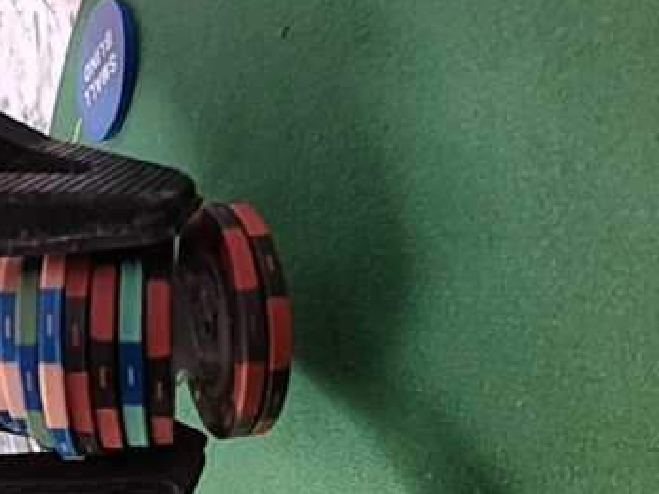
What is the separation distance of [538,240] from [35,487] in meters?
0.082

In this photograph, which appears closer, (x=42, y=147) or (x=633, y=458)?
(x=633, y=458)

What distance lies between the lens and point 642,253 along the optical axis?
0.069 metres

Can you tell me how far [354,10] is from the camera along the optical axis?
0.349 ft

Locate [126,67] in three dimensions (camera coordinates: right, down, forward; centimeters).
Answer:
(-5.8, -5.3, 17.9)

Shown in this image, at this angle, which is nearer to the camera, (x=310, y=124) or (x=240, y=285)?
(x=240, y=285)

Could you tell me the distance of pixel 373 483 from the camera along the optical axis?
10.6 cm

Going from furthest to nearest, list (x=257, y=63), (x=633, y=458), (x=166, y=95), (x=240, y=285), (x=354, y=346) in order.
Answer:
(x=166, y=95) → (x=257, y=63) → (x=354, y=346) → (x=240, y=285) → (x=633, y=458)

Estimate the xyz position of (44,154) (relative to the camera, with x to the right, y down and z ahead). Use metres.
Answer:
(-0.045, -0.015, 0.095)

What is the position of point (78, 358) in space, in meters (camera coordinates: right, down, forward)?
(-0.032, 0.014, 0.079)

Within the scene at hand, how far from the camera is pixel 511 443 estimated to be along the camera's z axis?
0.084m

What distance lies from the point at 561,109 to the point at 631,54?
0.012 m

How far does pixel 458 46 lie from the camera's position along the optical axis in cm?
9.0

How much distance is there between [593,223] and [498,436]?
3.2 cm

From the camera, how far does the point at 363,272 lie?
10.7 centimetres

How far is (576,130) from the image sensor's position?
0.248ft

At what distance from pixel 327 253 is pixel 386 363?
23 mm

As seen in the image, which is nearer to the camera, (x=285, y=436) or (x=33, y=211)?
(x=33, y=211)

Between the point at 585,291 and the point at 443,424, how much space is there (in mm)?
31

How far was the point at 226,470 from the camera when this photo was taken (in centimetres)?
14.5

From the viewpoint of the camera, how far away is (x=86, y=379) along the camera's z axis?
0.080m

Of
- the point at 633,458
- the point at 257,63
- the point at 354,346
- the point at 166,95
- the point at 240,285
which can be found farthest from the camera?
the point at 166,95

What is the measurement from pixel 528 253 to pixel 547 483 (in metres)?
0.030
